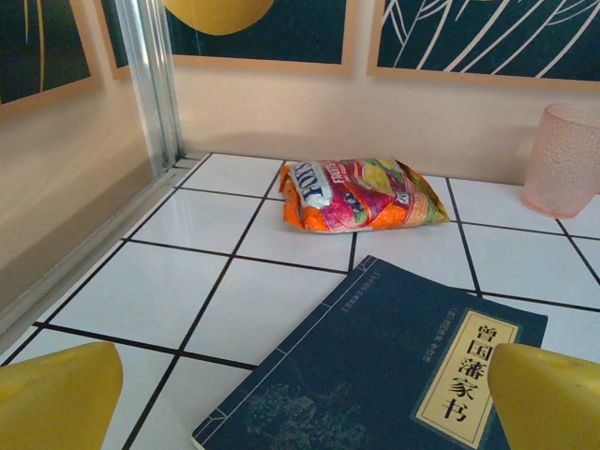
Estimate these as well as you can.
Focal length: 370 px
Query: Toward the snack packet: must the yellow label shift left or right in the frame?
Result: left
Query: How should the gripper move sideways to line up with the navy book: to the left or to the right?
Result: right
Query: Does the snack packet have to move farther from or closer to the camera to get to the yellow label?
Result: closer
